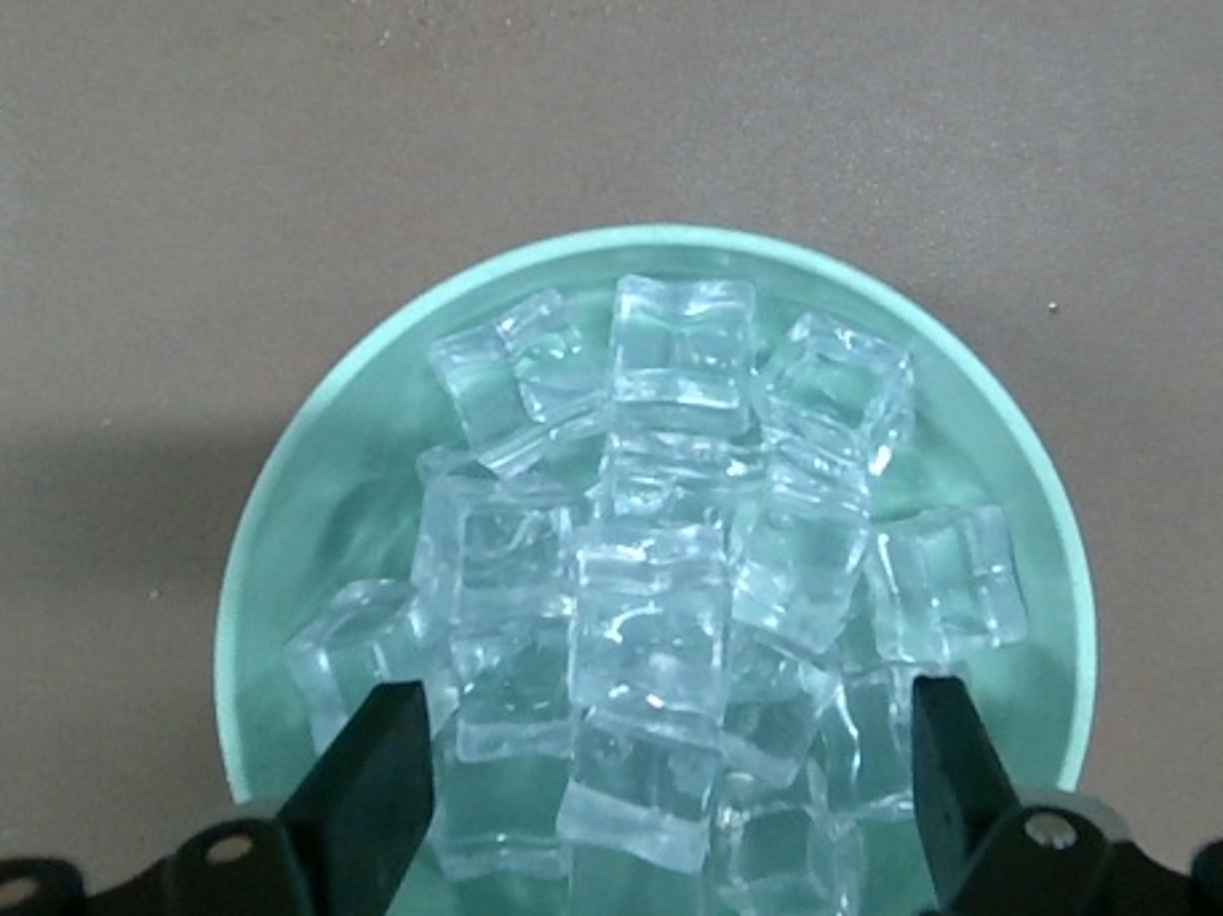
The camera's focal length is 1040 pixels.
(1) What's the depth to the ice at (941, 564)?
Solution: 17.4cm, roughly.
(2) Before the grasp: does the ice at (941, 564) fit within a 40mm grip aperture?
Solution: Yes.
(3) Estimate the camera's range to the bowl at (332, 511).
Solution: Roughly 16.3cm from the viewpoint.
